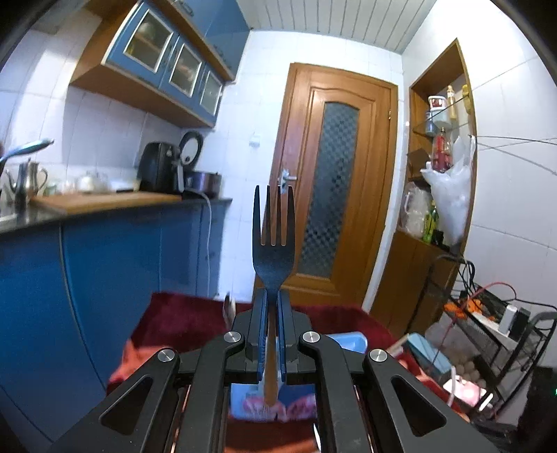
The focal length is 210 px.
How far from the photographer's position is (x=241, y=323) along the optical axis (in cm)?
9.1

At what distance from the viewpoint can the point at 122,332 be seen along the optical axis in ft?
1.99

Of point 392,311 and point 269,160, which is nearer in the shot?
point 392,311

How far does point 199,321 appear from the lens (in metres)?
0.42

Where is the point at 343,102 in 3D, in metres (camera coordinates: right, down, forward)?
(0.501, -0.985, 1.277)

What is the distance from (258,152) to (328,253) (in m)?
0.88

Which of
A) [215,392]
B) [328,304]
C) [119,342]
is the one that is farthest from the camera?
[328,304]

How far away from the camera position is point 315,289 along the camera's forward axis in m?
1.56

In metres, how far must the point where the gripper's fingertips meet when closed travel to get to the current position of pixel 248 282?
1.57

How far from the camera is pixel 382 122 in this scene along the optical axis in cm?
126.6

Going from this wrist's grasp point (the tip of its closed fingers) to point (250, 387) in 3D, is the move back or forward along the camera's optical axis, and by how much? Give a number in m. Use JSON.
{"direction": "forward", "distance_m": 0.073}

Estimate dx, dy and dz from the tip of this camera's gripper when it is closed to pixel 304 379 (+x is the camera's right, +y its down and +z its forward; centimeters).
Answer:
(1.1, 1.7, -6.4)

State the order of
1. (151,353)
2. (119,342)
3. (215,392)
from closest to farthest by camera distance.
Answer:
(215,392) → (151,353) → (119,342)

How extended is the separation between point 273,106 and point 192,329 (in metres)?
1.52

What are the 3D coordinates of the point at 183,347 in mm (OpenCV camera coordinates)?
(-165, 199, 331)

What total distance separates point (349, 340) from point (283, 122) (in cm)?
145.3

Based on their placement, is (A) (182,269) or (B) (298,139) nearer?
(A) (182,269)

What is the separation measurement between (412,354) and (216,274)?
1.42 metres

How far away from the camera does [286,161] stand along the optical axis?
141.5 centimetres

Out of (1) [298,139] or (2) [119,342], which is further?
(1) [298,139]

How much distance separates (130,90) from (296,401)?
124.6 centimetres

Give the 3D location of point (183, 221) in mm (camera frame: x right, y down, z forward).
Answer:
(-444, -83, 987)

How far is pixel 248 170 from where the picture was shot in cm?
148.9

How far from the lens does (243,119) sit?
1417 mm

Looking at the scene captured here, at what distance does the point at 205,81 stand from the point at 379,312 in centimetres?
193.0

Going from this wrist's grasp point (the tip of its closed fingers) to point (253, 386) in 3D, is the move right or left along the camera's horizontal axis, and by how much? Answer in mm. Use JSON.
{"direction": "left", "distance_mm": 24}

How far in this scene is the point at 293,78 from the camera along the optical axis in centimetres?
128.4
